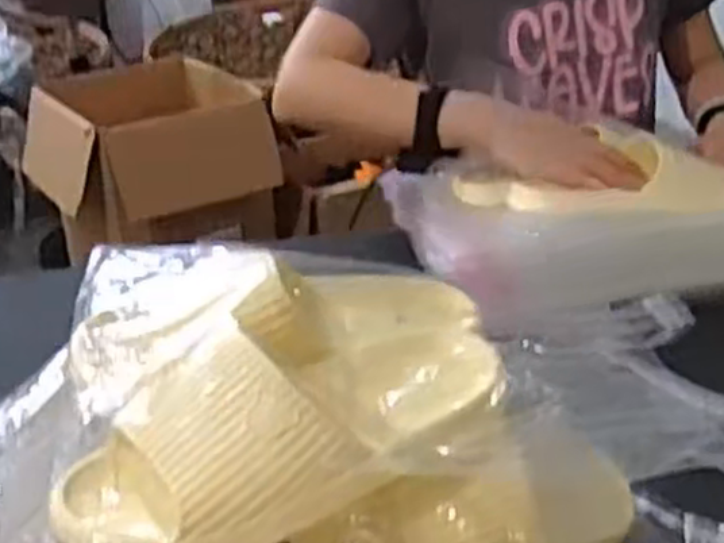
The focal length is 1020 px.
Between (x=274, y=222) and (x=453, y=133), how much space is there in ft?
4.992

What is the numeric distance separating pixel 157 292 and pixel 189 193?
1.803 meters

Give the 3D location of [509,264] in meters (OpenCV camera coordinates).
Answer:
(0.128, -0.006, 0.883)

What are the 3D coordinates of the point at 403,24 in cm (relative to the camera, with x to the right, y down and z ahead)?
(5.0, -29.8, 124.3)

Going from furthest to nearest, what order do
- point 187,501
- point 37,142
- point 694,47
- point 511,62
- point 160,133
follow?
point 37,142, point 160,133, point 694,47, point 511,62, point 187,501

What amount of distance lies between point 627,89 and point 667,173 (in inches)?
12.46

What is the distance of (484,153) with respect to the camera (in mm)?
1068

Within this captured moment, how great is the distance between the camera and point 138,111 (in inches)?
112.21

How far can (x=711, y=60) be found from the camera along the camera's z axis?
141.8cm

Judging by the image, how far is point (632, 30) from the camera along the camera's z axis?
128.7 cm

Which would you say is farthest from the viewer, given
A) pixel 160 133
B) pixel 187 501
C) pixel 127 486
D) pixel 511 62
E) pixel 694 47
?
pixel 160 133

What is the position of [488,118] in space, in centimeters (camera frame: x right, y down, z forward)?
(13.1, -15.9, 105.8)

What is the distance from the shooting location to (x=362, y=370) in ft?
1.820

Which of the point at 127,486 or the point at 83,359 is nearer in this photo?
the point at 127,486

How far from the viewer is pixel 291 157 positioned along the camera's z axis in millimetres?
2672

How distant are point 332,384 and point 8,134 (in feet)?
7.698

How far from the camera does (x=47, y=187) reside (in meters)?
2.657

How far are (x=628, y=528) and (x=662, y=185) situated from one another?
1.512ft

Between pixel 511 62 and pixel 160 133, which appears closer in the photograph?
pixel 511 62

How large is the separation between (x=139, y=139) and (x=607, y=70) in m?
1.252

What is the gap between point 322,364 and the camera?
54.7cm

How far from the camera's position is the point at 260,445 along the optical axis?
0.469m
